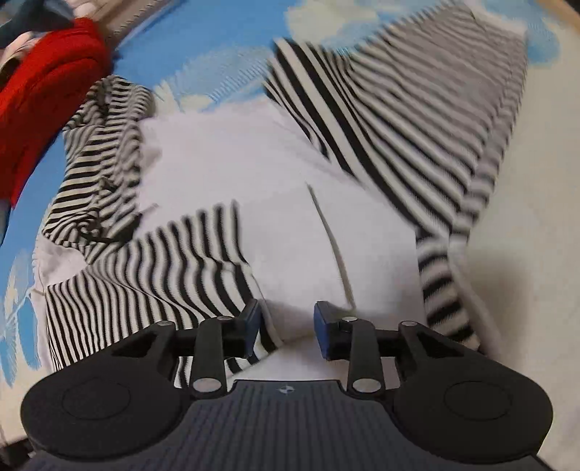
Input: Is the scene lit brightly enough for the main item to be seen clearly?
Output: Yes, it is well lit
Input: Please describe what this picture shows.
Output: A crumpled white garment with dark striped sections lies on a surface with blue patterned and beige areas, with a red item at the upper left and a black gripper in the foreground.
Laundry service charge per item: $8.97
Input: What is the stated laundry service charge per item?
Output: $8.97
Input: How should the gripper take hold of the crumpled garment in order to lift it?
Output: Pinch a raised fold gently
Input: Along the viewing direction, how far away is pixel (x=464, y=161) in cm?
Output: 16.3 cm.
